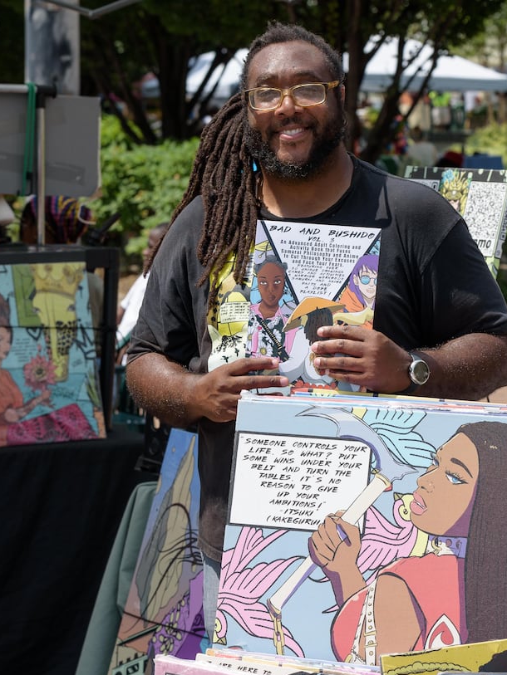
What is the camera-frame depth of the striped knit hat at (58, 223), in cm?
538.7
